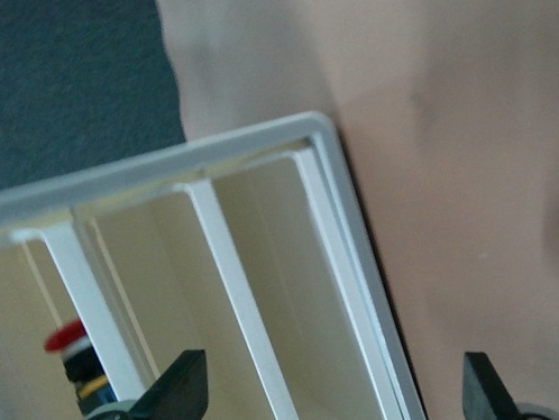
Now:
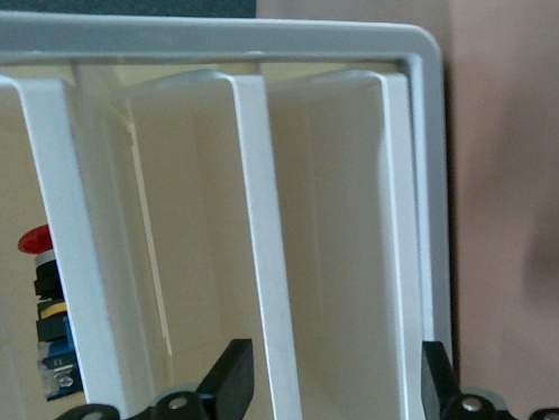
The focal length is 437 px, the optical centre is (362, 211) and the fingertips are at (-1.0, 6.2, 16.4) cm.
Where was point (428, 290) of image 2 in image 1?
[368, 297]
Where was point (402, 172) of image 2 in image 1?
[327, 217]
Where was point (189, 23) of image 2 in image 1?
[148, 159]
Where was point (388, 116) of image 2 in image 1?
[307, 180]
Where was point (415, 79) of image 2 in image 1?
[320, 148]
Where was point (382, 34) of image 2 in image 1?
[286, 125]
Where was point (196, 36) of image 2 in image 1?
[156, 166]
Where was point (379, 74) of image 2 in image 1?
[293, 152]
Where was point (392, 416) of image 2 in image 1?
[370, 401]
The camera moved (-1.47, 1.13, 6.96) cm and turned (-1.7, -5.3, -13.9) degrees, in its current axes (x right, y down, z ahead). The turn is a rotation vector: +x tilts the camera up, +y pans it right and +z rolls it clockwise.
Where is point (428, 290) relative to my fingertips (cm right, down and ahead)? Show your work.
In image 1: (368, 297)
Lens distortion: small
Without the rotation = (368, 297) rotated by (1.7, 5.3, 13.9) degrees = (389, 288)
Shift in x = 389 - 428 = -39 px
Pixels from centre = 389 - 362 = 27 px
Depth = (focal length · move right - pixels from centre · move ahead) / shift = (437 · (-1.47) - 27 · 6.96) / (-39) = (-642.39 - 187.92) / (-39) = -830.31 / (-39) = 21.3 cm
Right of the camera = (x - centre x) · depth / focal length = (428 - 362) · 21.3 / 437 = 3.2 cm
Down from the camera = (y - centre y) · depth / focal length = (290 - 211) · 21.3 / 437 = 3.9 cm
Offset = (right, down, depth) - fingertips = (3.2, 3.9, 21.3) - (-1.0, 6.2, 16.4) = (4.2, -2.3, 4.9) cm
Is that point where the fingertips would close? no
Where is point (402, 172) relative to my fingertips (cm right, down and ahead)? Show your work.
In image 1: (327, 217)
Lens distortion: small
Without the rotation = (327, 217) rotated by (1.7, 5.3, 13.9) degrees = (368, 200)
Shift in x = 368 - 402 = -34 px
Pixels from centre = 368 - 362 = 6 px
Depth = (focal length · move right - pixels from centre · move ahead) / shift = (437 · (-1.47) - 6 · 6.96) / (-34) = (-642.39 - 41.76) / (-34) = -684.15 / (-34) = 20.1 cm
Right of the camera = (x - centre x) · depth / focal length = (402 - 362) · 20.1 / 437 = 1.8 cm
Down from the camera = (y - centre y) · depth / focal length = (172 - 211) · 20.1 / 437 = -1.8 cm
Offset = (right, down, depth) - fingertips = (1.8, -1.8, 20.1) - (-1.0, 6.2, 16.4) = (2.8, -8.0, 3.7) cm
Is that point where the fingertips would close? no
